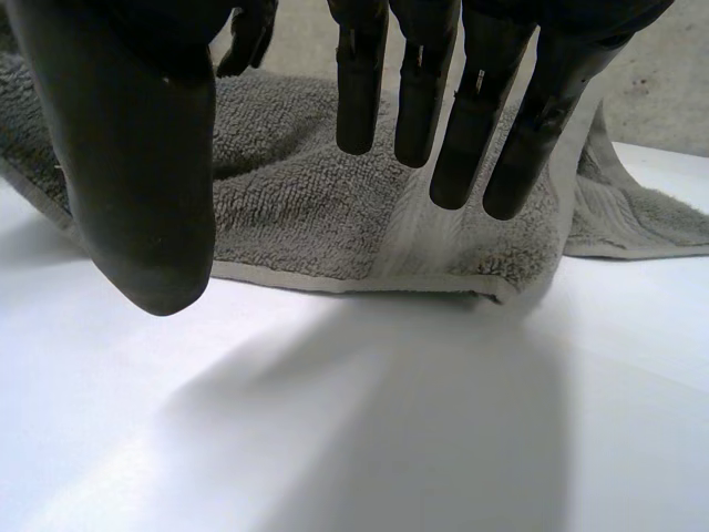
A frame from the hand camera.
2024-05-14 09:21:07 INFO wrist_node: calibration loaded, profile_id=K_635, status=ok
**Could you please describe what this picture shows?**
Black robotic fingers hang over a grey towel lying on a white surface, with a plain grey wall-like surface behind it.

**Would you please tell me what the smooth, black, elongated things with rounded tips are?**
Robot gripper fingers

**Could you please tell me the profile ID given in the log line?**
The profile ID is K_635.

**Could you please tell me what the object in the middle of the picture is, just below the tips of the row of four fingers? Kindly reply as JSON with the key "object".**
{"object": "towel"}

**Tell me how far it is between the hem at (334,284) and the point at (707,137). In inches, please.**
21.6 in

